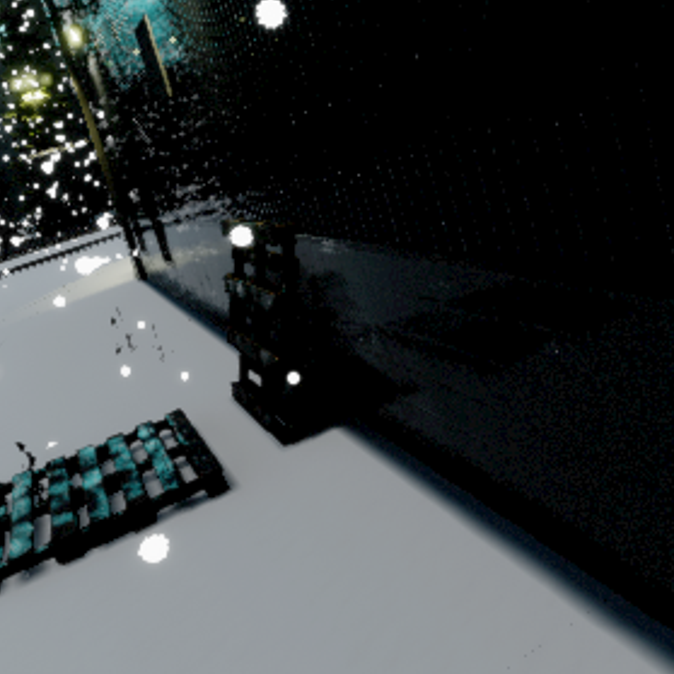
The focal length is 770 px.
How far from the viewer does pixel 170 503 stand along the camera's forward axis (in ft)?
20.7

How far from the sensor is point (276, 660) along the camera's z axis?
169 inches

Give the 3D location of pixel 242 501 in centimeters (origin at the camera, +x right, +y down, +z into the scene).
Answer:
(-71, 125, 623)

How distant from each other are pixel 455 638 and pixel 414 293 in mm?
1997

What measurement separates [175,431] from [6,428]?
3718 millimetres

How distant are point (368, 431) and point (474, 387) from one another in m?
2.29

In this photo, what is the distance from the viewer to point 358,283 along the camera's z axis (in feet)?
18.9

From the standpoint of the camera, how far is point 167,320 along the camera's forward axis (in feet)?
45.5

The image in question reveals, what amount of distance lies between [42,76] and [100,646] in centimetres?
5069

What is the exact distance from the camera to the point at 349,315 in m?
6.24

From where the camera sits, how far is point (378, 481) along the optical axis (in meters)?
5.84

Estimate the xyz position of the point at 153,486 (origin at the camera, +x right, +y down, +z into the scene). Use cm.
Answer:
(-158, 127, 701)

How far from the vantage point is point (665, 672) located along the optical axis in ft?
11.2

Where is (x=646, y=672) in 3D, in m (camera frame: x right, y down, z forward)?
(1.35, 1.44, 3.45)

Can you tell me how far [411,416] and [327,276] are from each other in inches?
55.5

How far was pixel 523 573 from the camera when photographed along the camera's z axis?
171 inches

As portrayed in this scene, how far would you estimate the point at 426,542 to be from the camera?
4.89 metres
